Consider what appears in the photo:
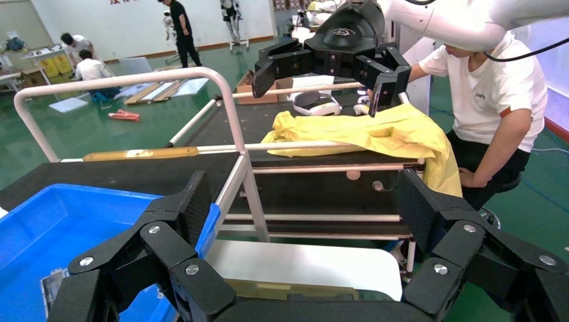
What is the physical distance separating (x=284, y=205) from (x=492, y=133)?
987 mm

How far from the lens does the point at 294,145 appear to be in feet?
3.94

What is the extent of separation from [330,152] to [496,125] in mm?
686

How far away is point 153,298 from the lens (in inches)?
17.40

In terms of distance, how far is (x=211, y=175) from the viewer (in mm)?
747

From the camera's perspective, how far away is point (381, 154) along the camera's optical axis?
117.5 cm

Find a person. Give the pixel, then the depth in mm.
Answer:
[496,94], 1059 mm

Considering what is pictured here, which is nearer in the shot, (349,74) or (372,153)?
(349,74)

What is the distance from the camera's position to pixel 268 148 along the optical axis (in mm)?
1255

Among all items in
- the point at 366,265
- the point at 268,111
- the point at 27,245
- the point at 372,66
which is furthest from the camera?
the point at 268,111

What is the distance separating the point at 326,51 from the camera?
12.59 inches

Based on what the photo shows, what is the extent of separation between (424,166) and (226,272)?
2.724ft

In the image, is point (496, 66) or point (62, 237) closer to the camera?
point (62, 237)

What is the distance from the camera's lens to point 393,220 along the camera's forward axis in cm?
132.6

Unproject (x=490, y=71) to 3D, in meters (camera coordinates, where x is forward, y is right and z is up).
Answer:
(1.103, 0.782, 0.356)

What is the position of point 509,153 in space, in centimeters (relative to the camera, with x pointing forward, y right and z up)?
(103.9, 80.6, 4.1)

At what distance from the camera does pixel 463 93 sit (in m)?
1.24

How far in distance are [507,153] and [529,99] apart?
0.632ft
